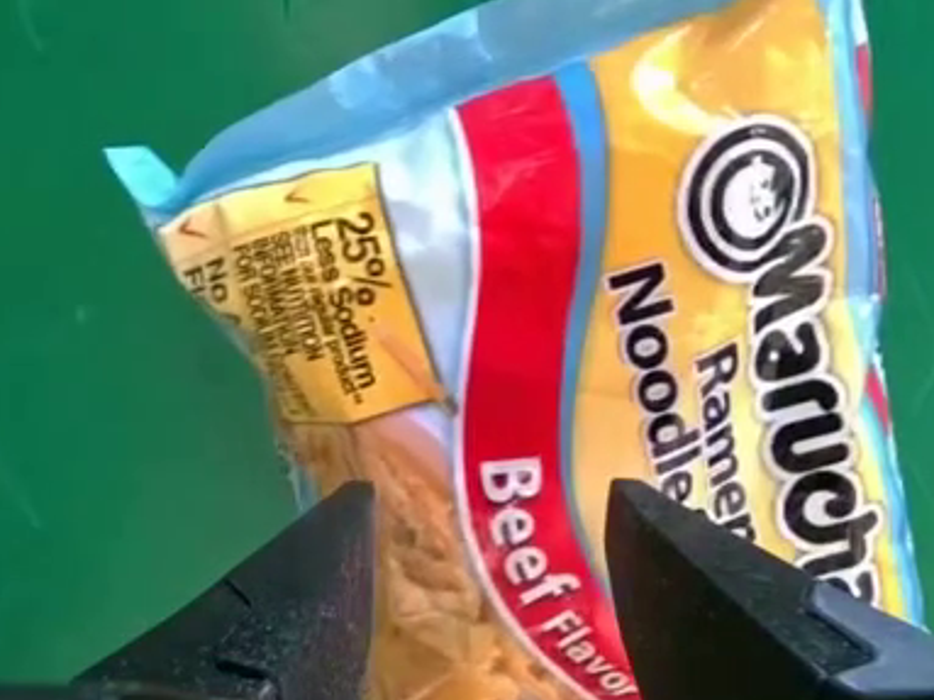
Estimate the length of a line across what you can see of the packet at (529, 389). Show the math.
Physical size ≈ 10.0 cm
Edge pixels: (298, 480), (879, 252)
Size in the image = √((879 - 298)² + (480 - 252)²) = 624 px
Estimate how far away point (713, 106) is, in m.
0.112
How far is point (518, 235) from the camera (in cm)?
11.5
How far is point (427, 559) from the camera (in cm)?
12.8
